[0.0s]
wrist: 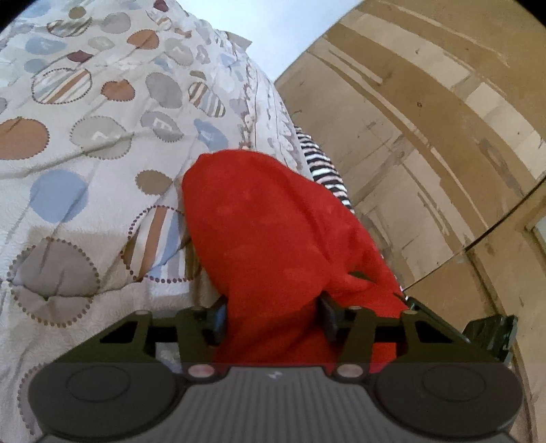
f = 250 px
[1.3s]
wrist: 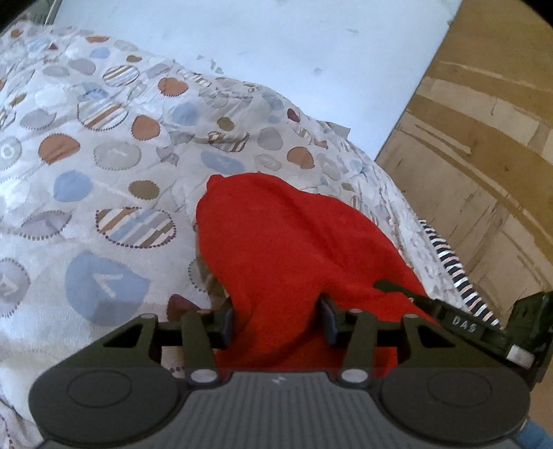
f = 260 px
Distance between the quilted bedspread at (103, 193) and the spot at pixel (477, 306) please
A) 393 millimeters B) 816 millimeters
B
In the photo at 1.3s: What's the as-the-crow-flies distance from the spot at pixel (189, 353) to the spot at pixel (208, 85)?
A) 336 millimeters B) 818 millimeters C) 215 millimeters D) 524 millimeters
D
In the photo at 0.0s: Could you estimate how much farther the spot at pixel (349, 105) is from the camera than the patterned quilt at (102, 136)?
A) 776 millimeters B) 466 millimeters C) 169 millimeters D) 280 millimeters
A
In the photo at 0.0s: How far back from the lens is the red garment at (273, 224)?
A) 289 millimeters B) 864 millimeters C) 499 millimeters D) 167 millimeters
D
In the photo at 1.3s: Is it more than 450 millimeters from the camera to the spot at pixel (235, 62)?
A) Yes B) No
A
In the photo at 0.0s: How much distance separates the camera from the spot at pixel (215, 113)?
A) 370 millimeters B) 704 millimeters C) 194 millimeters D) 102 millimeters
A
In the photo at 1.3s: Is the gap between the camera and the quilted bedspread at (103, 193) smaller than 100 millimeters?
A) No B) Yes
A
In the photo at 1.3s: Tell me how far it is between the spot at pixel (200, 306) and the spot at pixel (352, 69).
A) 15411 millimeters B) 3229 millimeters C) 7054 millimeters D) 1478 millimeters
D
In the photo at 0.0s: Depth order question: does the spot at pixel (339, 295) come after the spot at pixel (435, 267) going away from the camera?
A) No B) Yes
A
